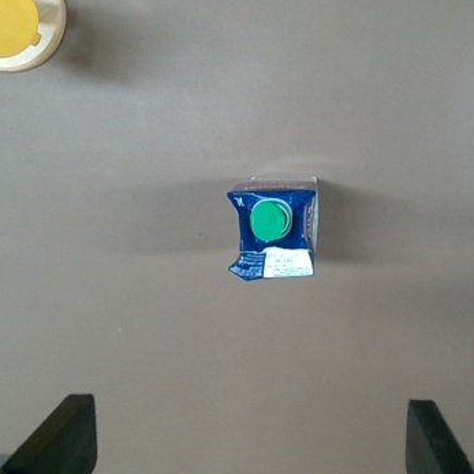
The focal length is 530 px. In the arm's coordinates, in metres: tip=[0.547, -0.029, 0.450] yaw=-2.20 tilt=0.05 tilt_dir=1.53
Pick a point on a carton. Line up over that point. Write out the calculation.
Carton: at (275, 228)
Where the gripper would land: (287, 269)
Offset right in the picture ≈ -0.007 m
Offset up in the picture ≈ 0.033 m
Picture right, in the arm's axes = (cos(yaw), sin(yaw)) = (cos(-2.20), sin(-2.20)) = (-0.589, -0.808)
Picture up, in the arm's axes = (-sin(yaw), cos(yaw)) = (0.808, -0.589)
Move = offset right × picture right + offset up × picture up = -0.007 × (-0.589, -0.808) + 0.033 × (0.808, -0.589) = (0.031, -0.014) m
Target = tip + move = (0.547, -0.029) + (0.031, -0.014) = (0.578, -0.043) m
Distance to move = √(0.031² + (-0.014)²) = 0.034 m
Already lined up (within 0.02 m)? 0.034 ≥ 0.02, so no
